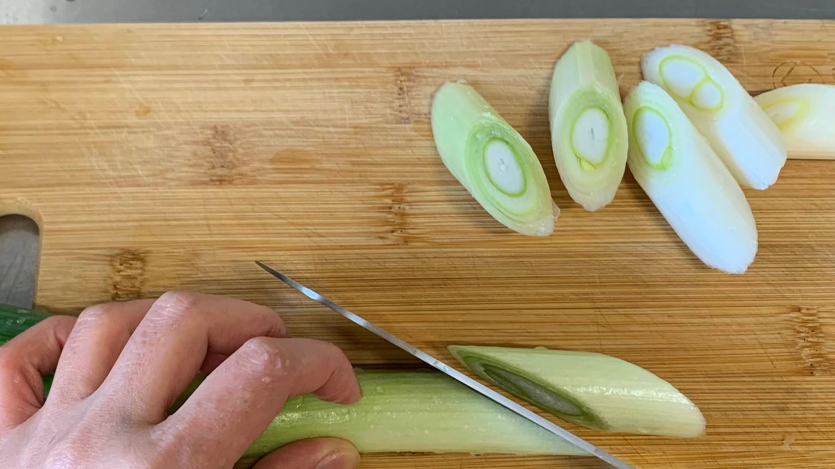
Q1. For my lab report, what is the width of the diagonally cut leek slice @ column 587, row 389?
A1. 2.2 cm

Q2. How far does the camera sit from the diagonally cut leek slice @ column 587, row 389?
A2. 35.2 cm

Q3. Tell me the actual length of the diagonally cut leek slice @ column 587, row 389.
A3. 8.3 cm

